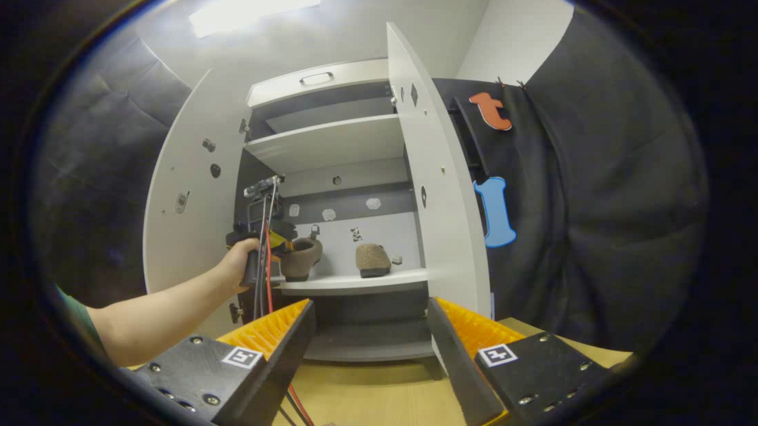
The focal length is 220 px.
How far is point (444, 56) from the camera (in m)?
1.73
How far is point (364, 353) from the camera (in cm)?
42.5
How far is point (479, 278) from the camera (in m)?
0.17
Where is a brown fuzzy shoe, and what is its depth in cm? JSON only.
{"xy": [371, 256], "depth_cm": 48.5}
